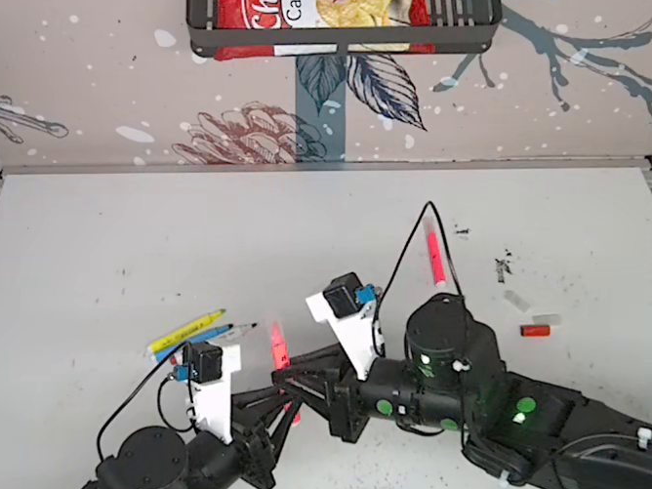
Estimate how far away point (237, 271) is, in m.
1.09
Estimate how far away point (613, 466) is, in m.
0.53
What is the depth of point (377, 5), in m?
0.89
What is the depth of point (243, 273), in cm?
109.0
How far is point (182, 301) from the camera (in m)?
1.06
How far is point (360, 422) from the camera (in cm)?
67.2
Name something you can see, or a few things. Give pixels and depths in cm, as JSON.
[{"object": "yellow highlighter pen", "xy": [201, 322], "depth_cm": 102.4}]
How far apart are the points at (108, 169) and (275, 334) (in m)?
0.68
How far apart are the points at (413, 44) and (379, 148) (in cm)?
35.0
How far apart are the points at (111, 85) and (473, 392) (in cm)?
81.5
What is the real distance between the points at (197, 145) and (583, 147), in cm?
68.0
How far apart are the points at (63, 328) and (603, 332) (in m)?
0.78
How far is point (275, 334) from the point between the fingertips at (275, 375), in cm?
5.2
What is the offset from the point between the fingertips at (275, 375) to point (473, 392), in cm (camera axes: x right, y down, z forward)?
16.6, -1.6, -14.6
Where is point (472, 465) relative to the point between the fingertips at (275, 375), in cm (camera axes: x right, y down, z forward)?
16.7, 4.6, -13.9
